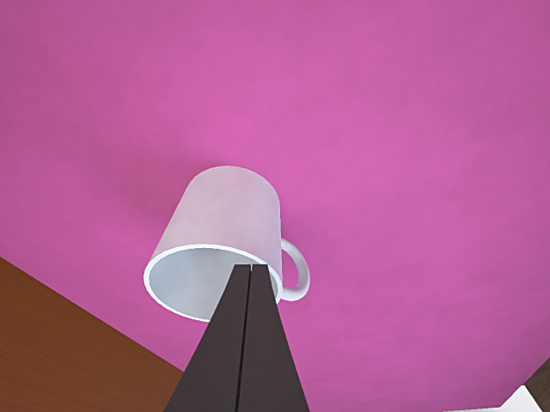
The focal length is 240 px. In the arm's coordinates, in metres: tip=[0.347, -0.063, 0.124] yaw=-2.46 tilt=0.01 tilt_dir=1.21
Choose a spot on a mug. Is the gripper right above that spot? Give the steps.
Mug: at (223, 223)
Where the gripper would land: (262, 158)
Offset right in the image ≈ -0.021 m
Offset up in the image ≈ -0.007 m
Image right, in the arm's axes = (cos(yaw), sin(yaw)) = (cos(-2.46), sin(-2.46)) = (-0.777, -0.630)
Image up, in the arm's axes = (-sin(yaw), cos(yaw)) = (0.630, -0.777)
Move = offset right * image right + offset up * image up = -0.021 * (-0.777, -0.630) + (-0.007) * (0.630, -0.777) = (0.012, 0.019) m
Goal = tip + move = (0.347, -0.063) + (0.012, 0.019) = (0.359, -0.044) m
Length of the move = sqrt(0.012^2 + 0.019^2) = 0.022 m
Lined up (within 0.02 m)? 0.022 >= 0.02, so no
